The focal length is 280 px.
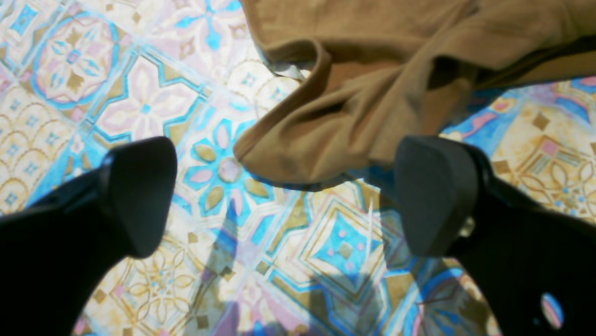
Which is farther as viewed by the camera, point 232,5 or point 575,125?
point 232,5

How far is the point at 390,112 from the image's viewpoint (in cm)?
14.6

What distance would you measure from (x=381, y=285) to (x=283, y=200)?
3.01 inches

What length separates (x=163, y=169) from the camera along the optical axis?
8.6 cm

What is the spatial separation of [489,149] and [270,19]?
17.2 centimetres

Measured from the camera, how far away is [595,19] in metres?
0.147

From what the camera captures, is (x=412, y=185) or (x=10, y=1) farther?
(x=10, y=1)

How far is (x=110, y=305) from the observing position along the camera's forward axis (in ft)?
0.613

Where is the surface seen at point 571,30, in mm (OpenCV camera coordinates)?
(145, -73, 150)

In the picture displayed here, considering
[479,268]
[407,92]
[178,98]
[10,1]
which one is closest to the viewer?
[479,268]

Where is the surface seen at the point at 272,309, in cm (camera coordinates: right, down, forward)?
(-1.6, 8.5, 16.9)

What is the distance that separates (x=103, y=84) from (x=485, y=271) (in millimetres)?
276

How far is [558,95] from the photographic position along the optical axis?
0.168 meters

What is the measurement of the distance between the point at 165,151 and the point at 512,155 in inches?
7.26

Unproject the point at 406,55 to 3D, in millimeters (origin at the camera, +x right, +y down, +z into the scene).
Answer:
(69, -71, 181)

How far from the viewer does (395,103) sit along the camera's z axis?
14.5 cm

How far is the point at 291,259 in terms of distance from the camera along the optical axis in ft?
0.570

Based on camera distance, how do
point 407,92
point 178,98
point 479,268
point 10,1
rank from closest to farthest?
point 479,268
point 407,92
point 178,98
point 10,1

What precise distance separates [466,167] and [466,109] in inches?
5.25

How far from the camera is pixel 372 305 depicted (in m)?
0.160

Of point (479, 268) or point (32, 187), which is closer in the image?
point (479, 268)

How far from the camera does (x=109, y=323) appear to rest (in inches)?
7.25

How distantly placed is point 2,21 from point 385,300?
1.377 ft
